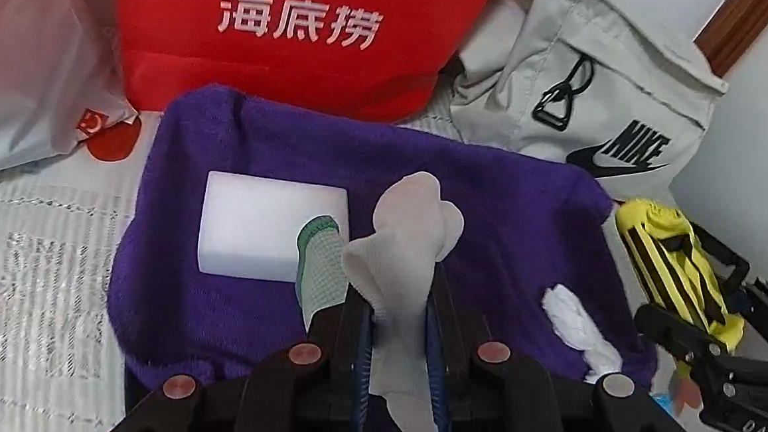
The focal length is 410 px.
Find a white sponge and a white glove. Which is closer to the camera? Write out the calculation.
White sponge: at (263, 225), depth ≈ 20.1 cm
White glove: at (406, 241), depth ≈ 10.3 cm
Depths: 10.3 < 20.1
Closer: white glove
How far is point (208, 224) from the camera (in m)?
0.190
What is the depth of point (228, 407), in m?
0.068
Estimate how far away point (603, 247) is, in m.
0.304
